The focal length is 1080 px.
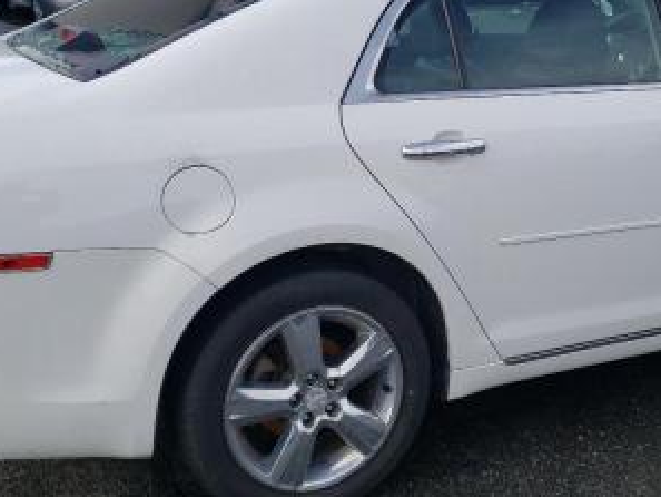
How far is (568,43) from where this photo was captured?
126 inches

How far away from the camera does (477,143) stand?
9.47 ft

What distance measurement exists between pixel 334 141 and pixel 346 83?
0.60 feet

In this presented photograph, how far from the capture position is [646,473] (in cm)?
312

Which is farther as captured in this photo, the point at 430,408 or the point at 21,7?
the point at 21,7

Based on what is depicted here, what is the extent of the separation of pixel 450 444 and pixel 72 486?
1125mm

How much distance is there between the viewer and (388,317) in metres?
2.90

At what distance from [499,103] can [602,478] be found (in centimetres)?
113

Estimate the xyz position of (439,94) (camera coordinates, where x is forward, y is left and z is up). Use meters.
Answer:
(2.94, -0.30, 0.42)

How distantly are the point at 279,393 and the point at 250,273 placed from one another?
1.12 ft

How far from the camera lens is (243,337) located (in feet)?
9.07

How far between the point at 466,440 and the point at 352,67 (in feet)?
4.13

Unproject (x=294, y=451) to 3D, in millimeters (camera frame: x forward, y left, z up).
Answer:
(2919, 91, -538)

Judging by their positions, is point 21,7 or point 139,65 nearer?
point 139,65

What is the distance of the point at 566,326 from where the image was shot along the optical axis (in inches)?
124

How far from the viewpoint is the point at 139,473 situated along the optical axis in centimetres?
328

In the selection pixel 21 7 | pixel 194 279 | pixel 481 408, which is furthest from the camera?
pixel 21 7

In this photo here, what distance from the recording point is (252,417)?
2861 millimetres

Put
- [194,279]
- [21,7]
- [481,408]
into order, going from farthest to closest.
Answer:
[21,7]
[481,408]
[194,279]

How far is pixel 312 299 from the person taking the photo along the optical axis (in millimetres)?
2800

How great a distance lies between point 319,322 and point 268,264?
211mm

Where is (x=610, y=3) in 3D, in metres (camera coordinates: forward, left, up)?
(3.26, -0.87, 0.76)
